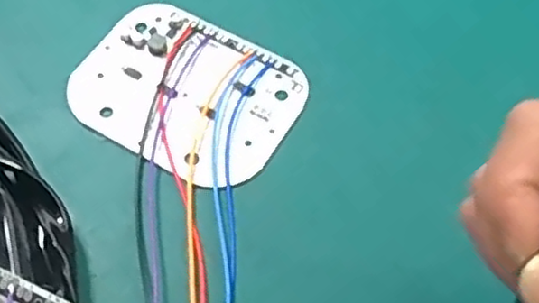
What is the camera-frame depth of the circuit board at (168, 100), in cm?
32.9
